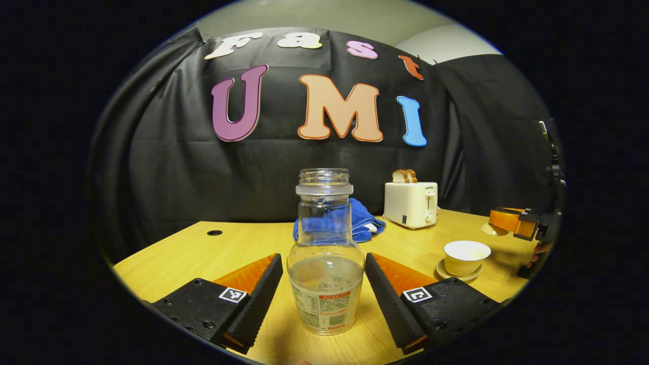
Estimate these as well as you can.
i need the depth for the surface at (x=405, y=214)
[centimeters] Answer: Around 45.8 cm.
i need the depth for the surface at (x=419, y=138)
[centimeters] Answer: Around 63.9 cm.
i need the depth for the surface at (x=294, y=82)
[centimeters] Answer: Around 49.0 cm.
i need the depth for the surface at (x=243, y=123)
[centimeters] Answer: Around 43.1 cm.
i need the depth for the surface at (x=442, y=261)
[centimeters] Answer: Around 19.4 cm.
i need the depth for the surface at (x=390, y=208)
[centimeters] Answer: Around 56.7 cm.
